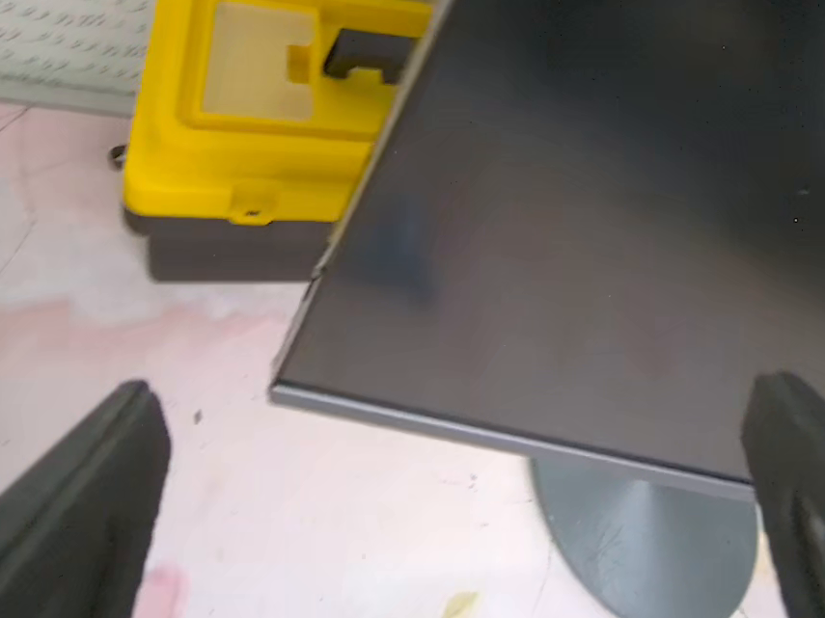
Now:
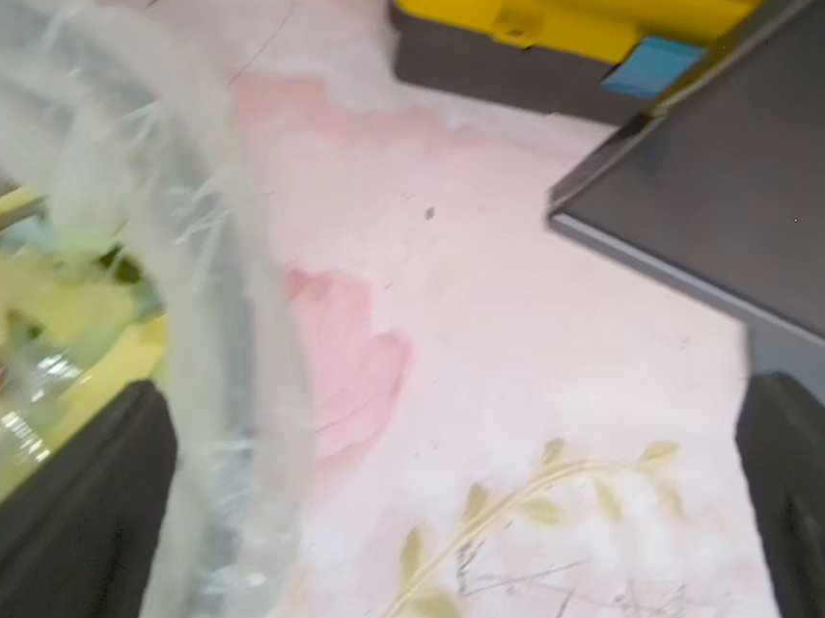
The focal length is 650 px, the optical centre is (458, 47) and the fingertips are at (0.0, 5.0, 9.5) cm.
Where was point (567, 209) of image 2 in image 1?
[282, 378]
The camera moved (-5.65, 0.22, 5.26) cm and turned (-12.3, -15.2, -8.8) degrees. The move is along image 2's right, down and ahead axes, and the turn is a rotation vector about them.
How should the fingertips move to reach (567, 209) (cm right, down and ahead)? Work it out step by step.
In image 1: (282, 378)
Lens distortion: small
Corrected for the turn = (282, 378) rotated by (12.3, 15.2, 8.8) degrees = (432, 194)
Parallax in x = 432 - 567 = -135 px
Pixels from centre = 432 - 458 = -26 px
Depth = (focal length * move right - pixels from centre * move ahead) / parallax = (650 * (-5.65) - (-26) * 5.26) / (-135) = (-3672.5 - (-136.76)) / (-135) = -3535.74 / (-135) = 26.2 cm
Right of the camera: about 4.4 cm
Down from the camera: about 6.1 cm
From the fingertips = (right, down, depth) - fingertips = (4.4, 6.1, 26.2) - (0.0, 5.0, 9.5) = (4.4, 1.1, 16.7) cm
Between the fingers? no
